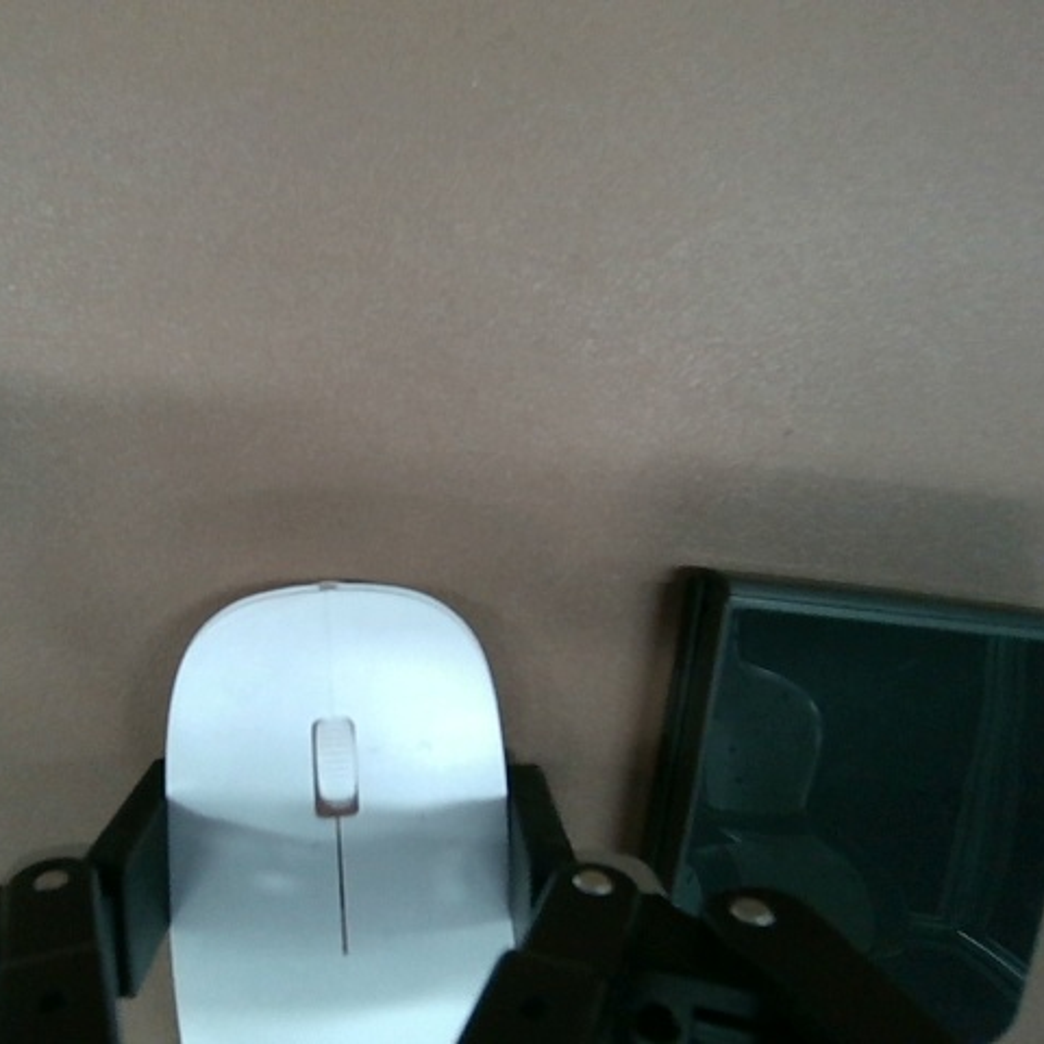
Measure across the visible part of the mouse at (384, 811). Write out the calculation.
Physical span ≈ 5.6 cm
Endpoints: (169, 819), (506, 808)
Apparent span = √((506 - 169)² + (819 - 808)²) = 337 px
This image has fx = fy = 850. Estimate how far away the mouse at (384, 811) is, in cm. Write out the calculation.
Depth = focal length × physical span / apparent span = 850 × 5.6 / 337 = 14.1 cm
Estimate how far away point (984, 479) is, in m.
0.154
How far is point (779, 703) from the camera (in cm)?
14.6
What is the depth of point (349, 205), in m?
0.141
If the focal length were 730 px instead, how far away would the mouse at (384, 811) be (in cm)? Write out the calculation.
Depth = focal length × physical span / apparent span = 730 × 5.6 / 337 = 12.1 cm
